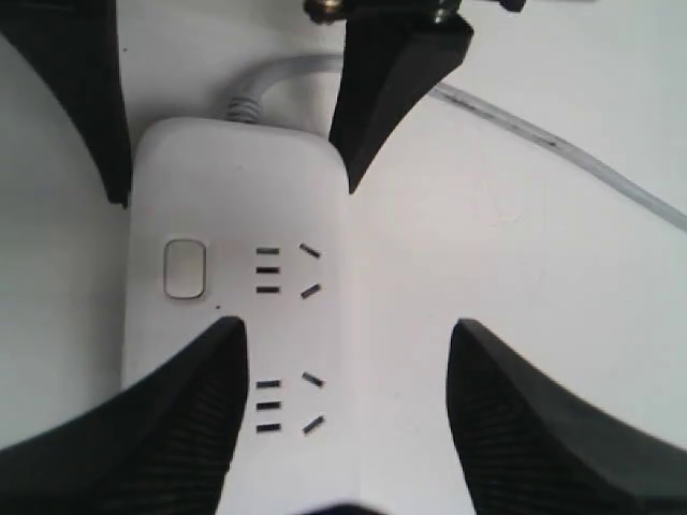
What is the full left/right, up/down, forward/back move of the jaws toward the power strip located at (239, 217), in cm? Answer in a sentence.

Seen from the gripper's frame, the fingertips reach the power strip by moving 3.3 centimetres left, 2.1 centimetres up and 5.8 centimetres forward.

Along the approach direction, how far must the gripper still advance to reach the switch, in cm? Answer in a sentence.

The forward distance from the fingertips along the gripper's axis to the switch is 4.7 centimetres.

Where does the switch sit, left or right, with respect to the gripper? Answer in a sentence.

Horizontally, the switch is offset from the gripper to the left.

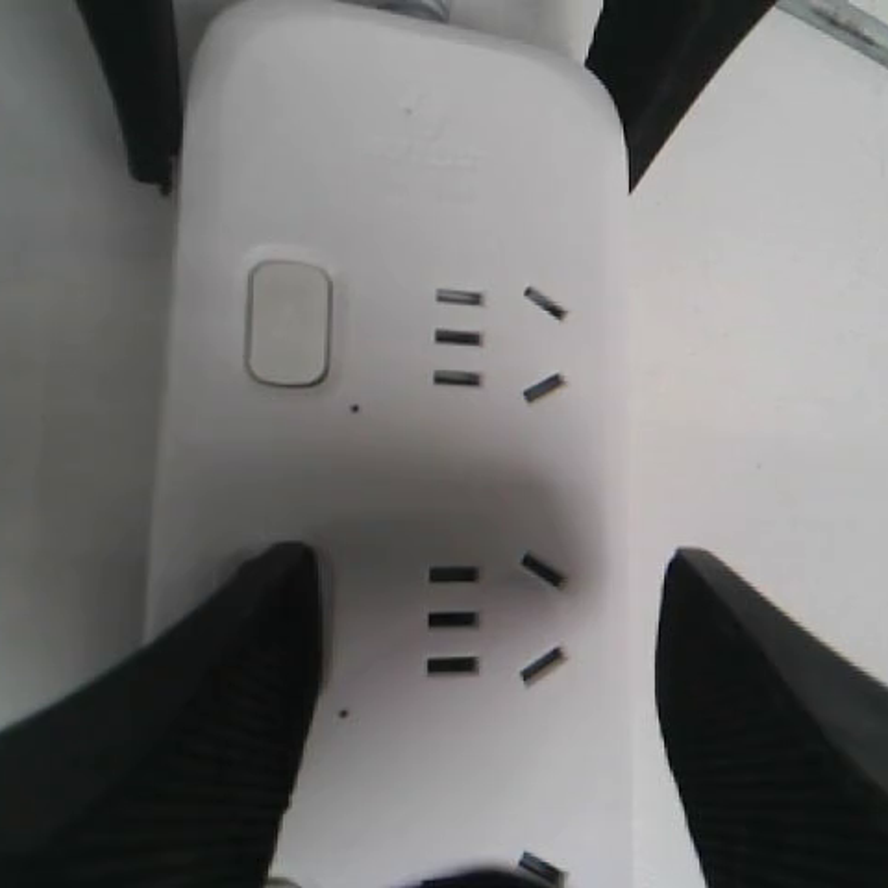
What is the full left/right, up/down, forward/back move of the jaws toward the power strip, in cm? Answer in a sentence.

Seen from the gripper's frame, the fingertips reach the power strip by moving 1.3 centimetres left, 3.1 centimetres up and 2.6 centimetres forward.

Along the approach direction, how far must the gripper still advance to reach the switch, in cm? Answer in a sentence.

The forward distance from the fingertips along the gripper's axis to the switch is 2.6 centimetres.

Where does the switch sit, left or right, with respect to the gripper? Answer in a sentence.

Horizontally, the switch is offset from the gripper to the left.

